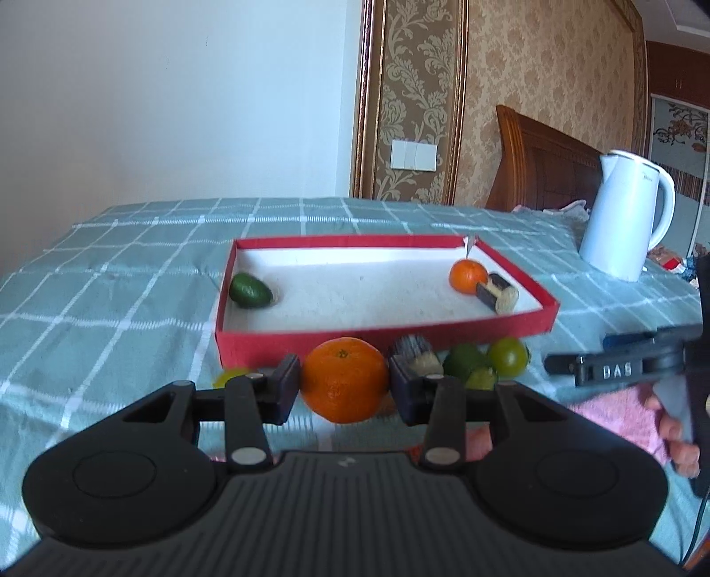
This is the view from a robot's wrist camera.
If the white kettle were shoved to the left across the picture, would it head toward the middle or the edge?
The middle.
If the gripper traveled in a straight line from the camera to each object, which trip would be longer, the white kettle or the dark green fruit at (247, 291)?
The white kettle.
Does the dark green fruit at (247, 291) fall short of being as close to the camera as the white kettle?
No.
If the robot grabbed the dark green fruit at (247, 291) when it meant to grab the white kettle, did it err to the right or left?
Left.
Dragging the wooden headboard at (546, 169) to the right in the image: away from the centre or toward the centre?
Away from the centre.
